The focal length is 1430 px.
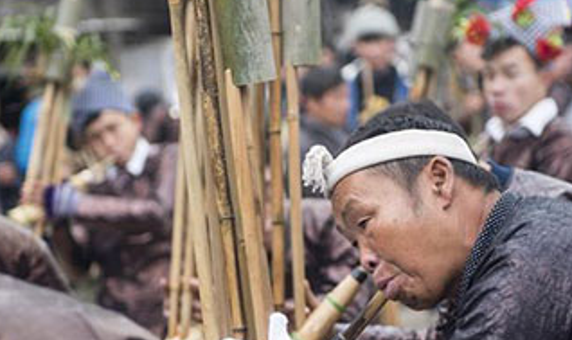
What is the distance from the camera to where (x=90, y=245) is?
613cm

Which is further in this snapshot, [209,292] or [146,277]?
[146,277]

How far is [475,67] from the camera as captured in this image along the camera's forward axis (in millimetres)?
6743

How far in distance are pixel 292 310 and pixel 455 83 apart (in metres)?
4.67

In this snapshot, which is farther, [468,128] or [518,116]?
[468,128]

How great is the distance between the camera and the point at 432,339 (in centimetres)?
319

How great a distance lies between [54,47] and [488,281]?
13.2 feet

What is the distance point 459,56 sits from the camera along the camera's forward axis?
23.9 ft

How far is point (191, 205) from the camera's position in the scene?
2.70m

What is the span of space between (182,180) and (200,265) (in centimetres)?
79

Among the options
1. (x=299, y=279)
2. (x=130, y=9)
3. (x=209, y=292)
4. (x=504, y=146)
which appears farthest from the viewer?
(x=130, y=9)

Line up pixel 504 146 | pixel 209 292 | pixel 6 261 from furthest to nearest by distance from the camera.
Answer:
pixel 504 146 → pixel 6 261 → pixel 209 292

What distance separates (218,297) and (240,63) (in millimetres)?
443

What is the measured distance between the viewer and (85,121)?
6.45m

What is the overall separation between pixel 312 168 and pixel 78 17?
11.9 feet

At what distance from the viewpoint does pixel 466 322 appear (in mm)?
2389

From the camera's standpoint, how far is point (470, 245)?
102 inches

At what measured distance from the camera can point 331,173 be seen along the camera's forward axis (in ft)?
8.85

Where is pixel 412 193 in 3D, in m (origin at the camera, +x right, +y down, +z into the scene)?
(0.23, 0.04, 2.59)

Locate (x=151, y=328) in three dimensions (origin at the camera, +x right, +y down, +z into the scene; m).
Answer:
(-0.53, 0.63, 5.67)

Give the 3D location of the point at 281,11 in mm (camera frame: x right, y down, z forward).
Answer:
(-10, -346, 3156)

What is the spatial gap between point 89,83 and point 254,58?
391cm

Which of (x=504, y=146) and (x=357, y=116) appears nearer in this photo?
(x=504, y=146)
